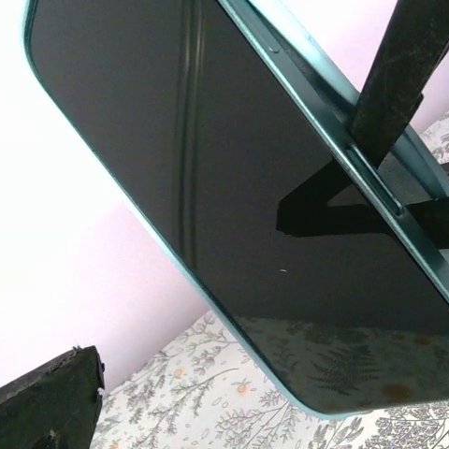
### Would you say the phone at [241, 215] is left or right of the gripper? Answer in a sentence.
Measured against the claw, the phone at [241, 215] lies left.

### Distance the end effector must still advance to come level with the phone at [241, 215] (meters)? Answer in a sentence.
The remaining forward travel before the fingers are even with the phone at [241, 215] is 0.024 m.

